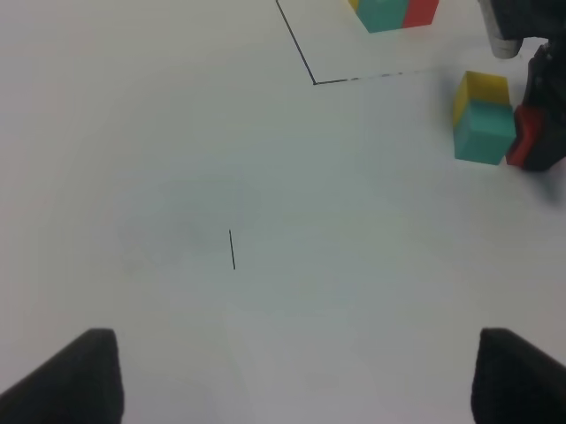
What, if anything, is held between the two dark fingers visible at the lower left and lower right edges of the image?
Nothing
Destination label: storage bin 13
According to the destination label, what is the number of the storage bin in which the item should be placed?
Bin 13
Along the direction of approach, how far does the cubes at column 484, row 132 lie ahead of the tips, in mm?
352 millimeters
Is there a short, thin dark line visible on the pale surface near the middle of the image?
Yes, there is.
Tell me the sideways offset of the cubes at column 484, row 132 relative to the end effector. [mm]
Right by 167 millimeters
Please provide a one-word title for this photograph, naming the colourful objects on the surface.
Blocks
